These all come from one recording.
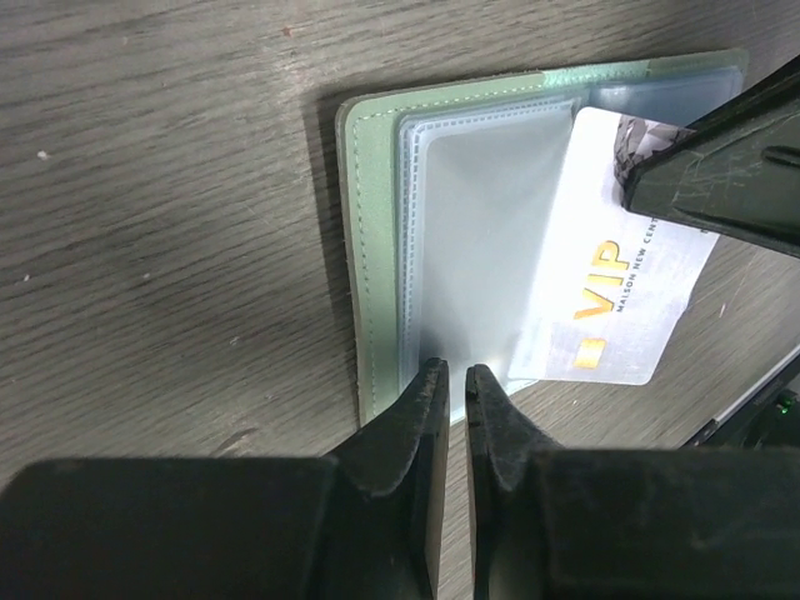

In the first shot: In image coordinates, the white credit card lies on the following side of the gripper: right.
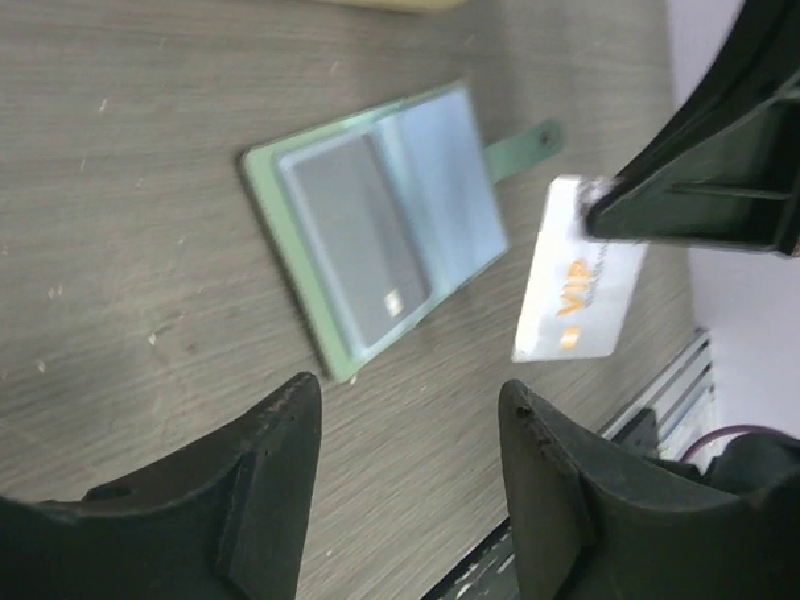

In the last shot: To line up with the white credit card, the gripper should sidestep right.
